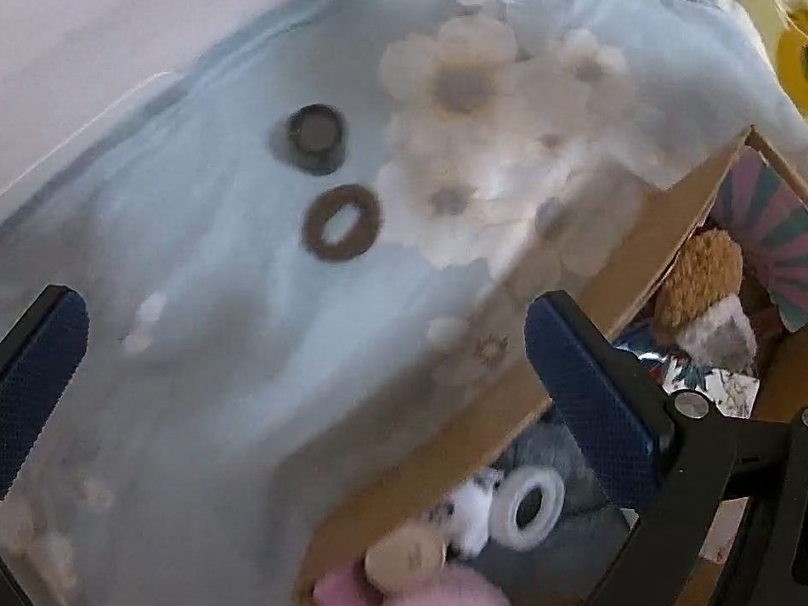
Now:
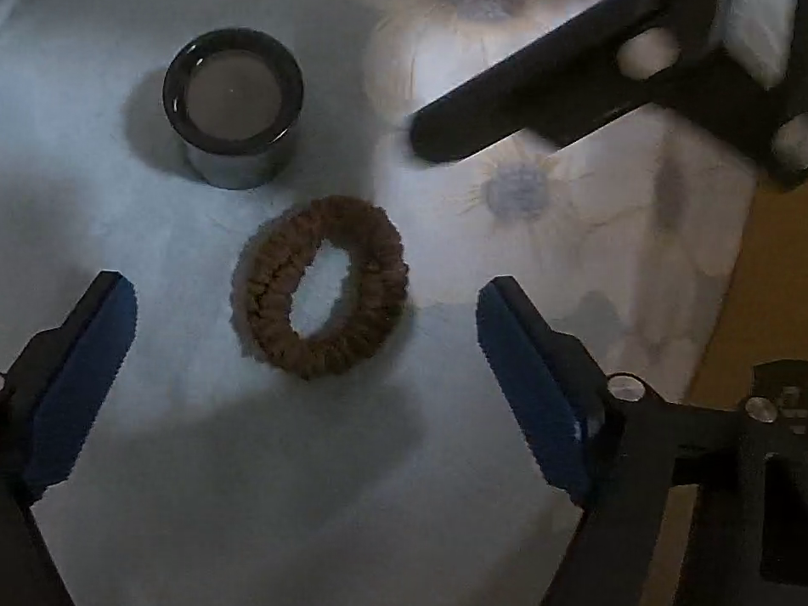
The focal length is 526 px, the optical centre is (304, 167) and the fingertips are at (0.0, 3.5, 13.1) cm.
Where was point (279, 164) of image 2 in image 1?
[333, 168]
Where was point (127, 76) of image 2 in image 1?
[272, 115]
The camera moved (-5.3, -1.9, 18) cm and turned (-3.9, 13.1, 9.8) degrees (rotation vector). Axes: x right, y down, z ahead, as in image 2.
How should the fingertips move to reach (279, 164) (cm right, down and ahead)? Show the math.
In image 1: (333, 168)
Lens distortion: small
Without the rotation = (333, 168) rotated by (3.9, -13.1, -9.8) degrees = (209, 137)
Disparity in x = 209 - 279 = -70 px
Pixels from centre = 209 - 304 = -95 px
Depth = (focal length × move right - pixels from centre × move ahead) / disparity = (526 × (-5.3) - (-95) × 18) / (-70) = (-2787.8 - (-1710)) / (-70) = -1077.8 / (-70) = 15.4 cm
Right of the camera = (x - centre x) × depth / focal length = (279 - 304) × 15.4 / 526 = -0.7 cm
Down from the camera = (y - centre y) × depth / focal length = (164 - 167) × 15.4 / 526 = -0.1 cm
From the fingertips = (right, down, depth) - fingertips = (-0.7, -0.1, 15.4) - (0.0, 3.5, 13.1) = (-0.7, -3.6, 2.3) cm
Between the fingers? no
